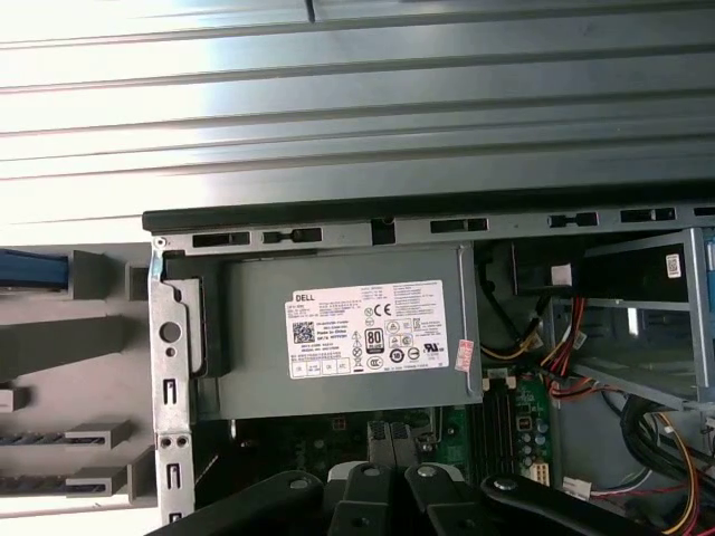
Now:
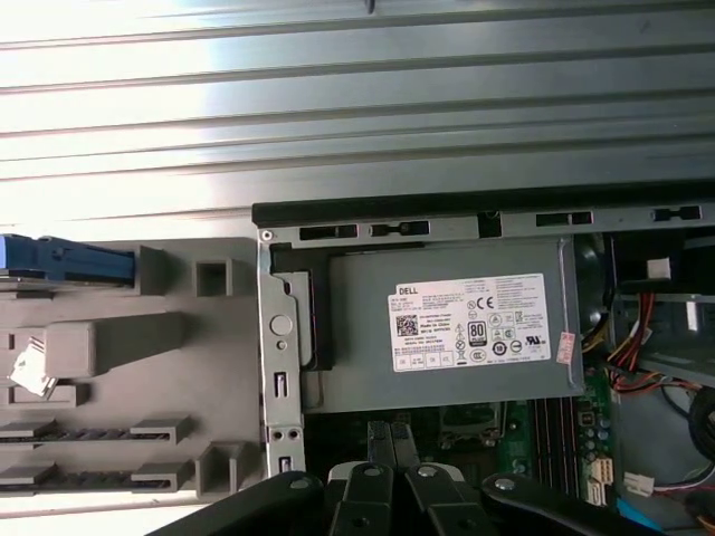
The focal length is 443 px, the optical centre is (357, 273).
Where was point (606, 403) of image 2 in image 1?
[545, 408]
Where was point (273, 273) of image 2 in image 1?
[164, 280]
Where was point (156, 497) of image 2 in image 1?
[95, 501]
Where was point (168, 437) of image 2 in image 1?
[103, 441]
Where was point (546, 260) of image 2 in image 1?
[445, 267]
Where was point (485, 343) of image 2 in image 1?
[382, 350]
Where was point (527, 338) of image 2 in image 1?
[425, 346]
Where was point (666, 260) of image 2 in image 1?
[567, 267]
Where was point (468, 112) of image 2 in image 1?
[411, 115]
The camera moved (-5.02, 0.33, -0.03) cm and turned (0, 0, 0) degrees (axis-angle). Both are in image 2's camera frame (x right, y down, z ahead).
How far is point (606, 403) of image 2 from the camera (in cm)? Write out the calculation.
Same point in image 1: (545, 408)
Lens distortion: small
With the camera's turn undone = (545, 408) rotated by (0, 0, 0) degrees = (545, 408)
Parallax in x = 545 - 606 = -61 px
Pixels from centre = 545 - 357 = 188 px
Depth = (focal length * move right - pixels from centre * move ahead) / parallax = (443 * (-5.02) - 188 * (-0.03)) / (-61) = (-2223.86 - (-5.64)) / (-61) = -2218.22 / (-61) = 36.4 cm
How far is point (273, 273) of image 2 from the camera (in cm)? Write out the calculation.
Same point in image 1: (164, 280)
Lens distortion: small
With the camera's turn undone = (164, 280) rotated by (0, 0, 0) degrees = (164, 280)
Parallax in x = 164 - 273 = -109 px
Pixels from centre = 164 - 357 = -193 px
Depth = (focal length * move right - pixels from centre * move ahead) / parallax = (443 * (-5.02) - (-193) * (-0.03)) / (-109) = (-2223.86 - 5.79) / (-109) = -2229.65 / (-109) = 20.5 cm
